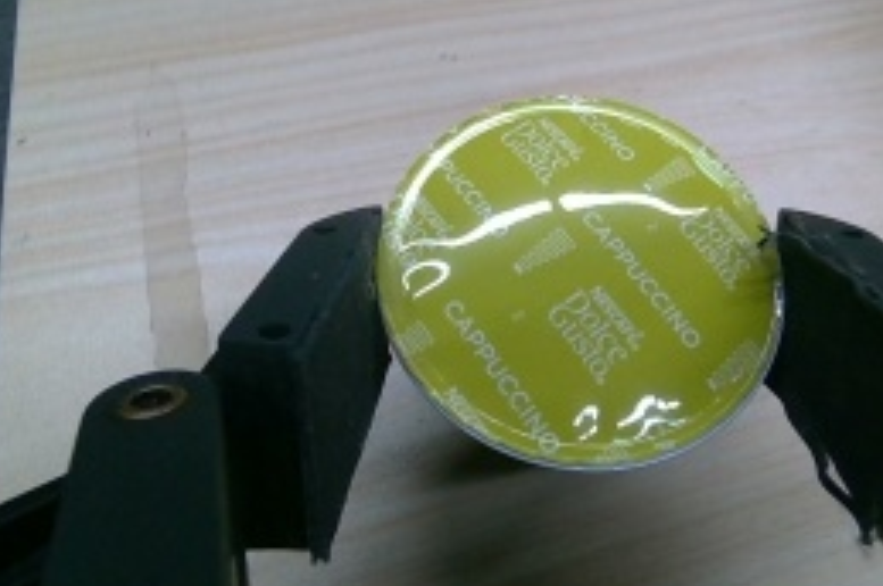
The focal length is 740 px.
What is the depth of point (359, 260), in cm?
8.4
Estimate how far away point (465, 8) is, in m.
0.18
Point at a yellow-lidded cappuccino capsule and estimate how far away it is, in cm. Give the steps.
Position in the image: (581, 264)
Edges: (380, 284), (779, 284)
Size in pixels = 779 − 380 = 399 px
Real size ≈ 4.7 cm
Distance from the camera = focal length × real size / size in pixels = 740 × 4.7 / 399 = 8.7 cm
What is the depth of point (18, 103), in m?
0.16
